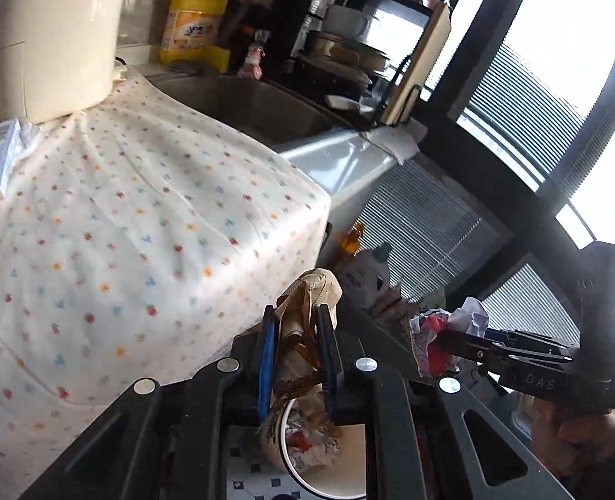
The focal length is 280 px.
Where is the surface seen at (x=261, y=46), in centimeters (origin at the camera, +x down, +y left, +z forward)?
(-40.5, 8.7, 43.2)

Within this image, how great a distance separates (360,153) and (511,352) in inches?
15.78

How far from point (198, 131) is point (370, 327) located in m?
0.863

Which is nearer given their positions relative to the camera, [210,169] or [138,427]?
[138,427]

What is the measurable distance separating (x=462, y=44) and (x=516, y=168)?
1.181 feet

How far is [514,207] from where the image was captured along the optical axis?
0.612 metres

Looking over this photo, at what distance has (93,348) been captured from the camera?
0.406 feet

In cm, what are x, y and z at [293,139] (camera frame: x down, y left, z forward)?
(-25.1, 3.1, 58.9)

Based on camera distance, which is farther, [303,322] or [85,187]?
[85,187]

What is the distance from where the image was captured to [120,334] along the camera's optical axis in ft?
0.457

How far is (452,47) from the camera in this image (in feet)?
1.587

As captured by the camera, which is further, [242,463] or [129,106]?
[242,463]

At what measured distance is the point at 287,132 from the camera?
58.9 cm

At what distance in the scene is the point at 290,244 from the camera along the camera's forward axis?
0.277 meters

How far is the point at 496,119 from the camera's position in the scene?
1.743 ft

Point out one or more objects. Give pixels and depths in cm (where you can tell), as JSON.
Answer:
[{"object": "floral cloth", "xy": [125, 208], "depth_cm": 19.9}, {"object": "crumpled brown paper bag", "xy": [303, 311], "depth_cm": 11.8}, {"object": "cream appliance", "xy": [58, 34]}, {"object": "white bin", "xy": [330, 472], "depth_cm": 43.9}]

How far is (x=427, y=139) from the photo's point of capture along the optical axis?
66.5cm

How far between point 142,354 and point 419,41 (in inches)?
23.68
